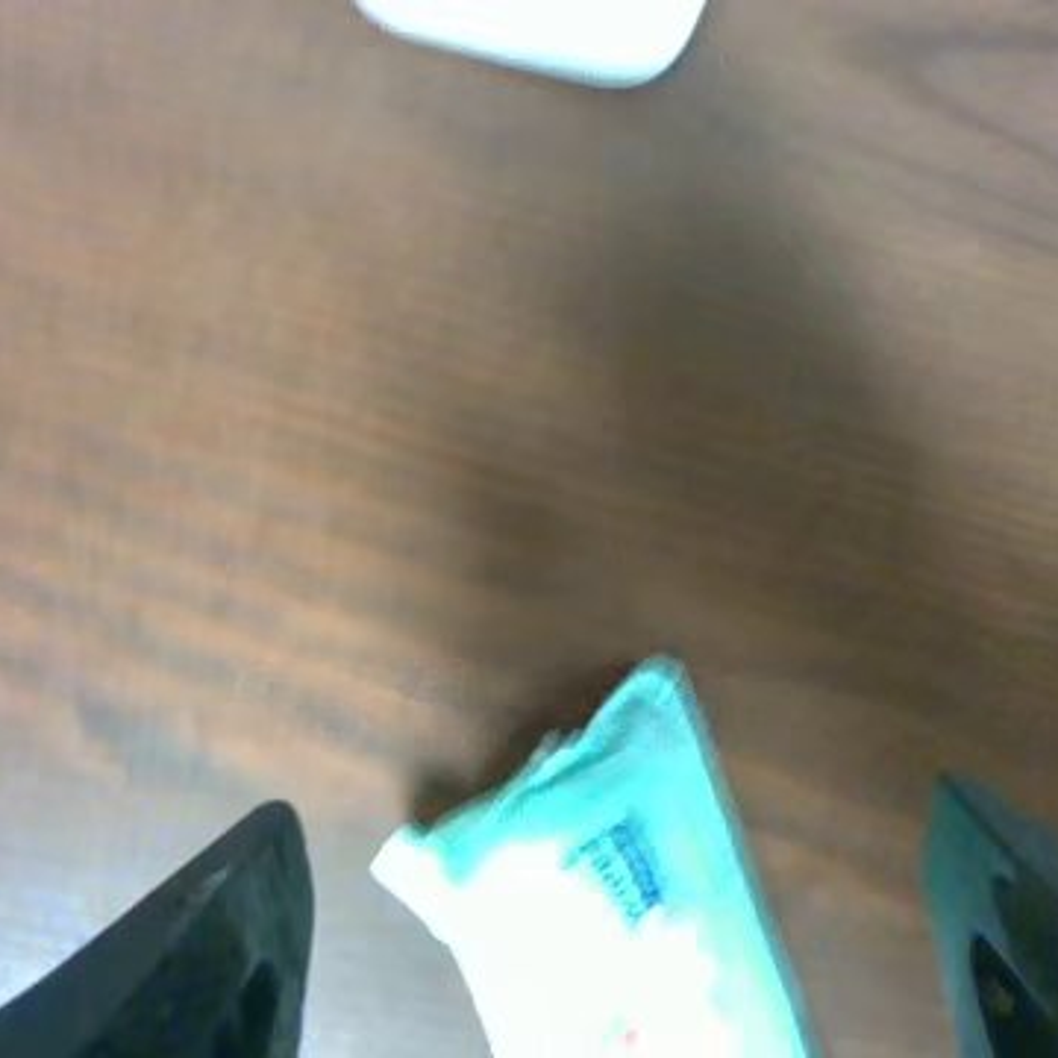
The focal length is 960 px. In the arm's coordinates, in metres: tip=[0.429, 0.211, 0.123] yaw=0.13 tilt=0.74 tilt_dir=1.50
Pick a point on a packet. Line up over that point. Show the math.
Packet: pixel (580, 883)
Going straight down, the gripper lands at: (506, 842)
Offset right in the picture ≈ 0.014 m
Offset up in the picture ≈ -0.007 m
Picture right, in the arm's axes = (cos(yaw), sin(yaw)) = (cos(0.13), sin(0.13)) = (0.992, 0.130)
Picture up, in the arm's axes = (-sin(yaw), cos(yaw)) = (-0.130, 0.992)
Move = offset right * picture right + offset up * picture up = 0.014 * (0.992, 0.130) + (-0.007) * (-0.130, 0.992) = (0.015, -0.005) m
New position = tip + move = (0.429, 0.211) + (0.015, -0.005) = (0.444, 0.206) m
Length of the move = sqrt(0.015^2 + (-0.005)^2) = 0.016 m
Lined up already (within 0.02 m)? 0.016 < 0.02, so yes
